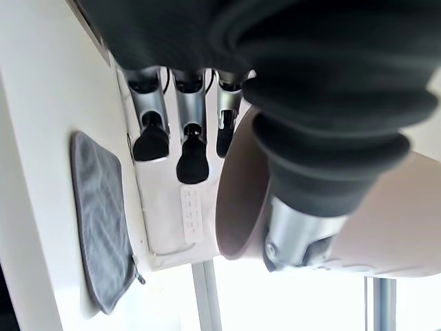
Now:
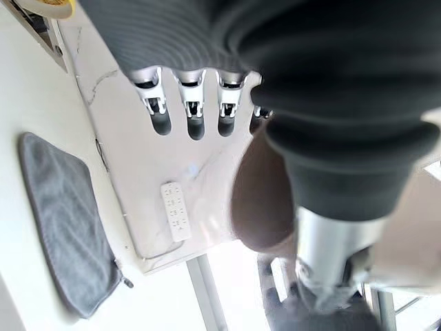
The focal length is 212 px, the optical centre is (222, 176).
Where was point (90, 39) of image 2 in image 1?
hidden
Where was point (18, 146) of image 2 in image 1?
[70, 144]
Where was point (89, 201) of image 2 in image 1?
[118, 196]
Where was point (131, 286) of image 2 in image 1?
[143, 283]
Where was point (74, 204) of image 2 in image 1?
[107, 200]
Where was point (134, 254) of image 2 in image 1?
[147, 248]
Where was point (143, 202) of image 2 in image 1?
[162, 200]
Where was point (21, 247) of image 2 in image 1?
[64, 243]
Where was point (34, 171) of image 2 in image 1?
[81, 169]
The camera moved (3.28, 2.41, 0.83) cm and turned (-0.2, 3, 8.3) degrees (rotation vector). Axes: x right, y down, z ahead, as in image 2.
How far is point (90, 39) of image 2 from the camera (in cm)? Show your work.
In image 1: hidden, so can't triangulate
Estimated depth ≈ 65.7 cm
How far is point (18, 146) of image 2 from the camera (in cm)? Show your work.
In image 1: (70, 144)
Lens distortion: small
With the camera's turn undone = (70, 144) rotated by (0.2, -3, -8.3) degrees = (49, 166)
Shift in x = 49 - 18 = 31 px
Pixels from centre = 49 - 222 = -173 px
Depth = (focal length · move right - pixels from centre · move ahead) / shift = (212 · 3.28 - (-173) · 0.83) / 31 = (695.36 - (-143.59)) / 31 = 838.95 / 31 = 27.1 cm
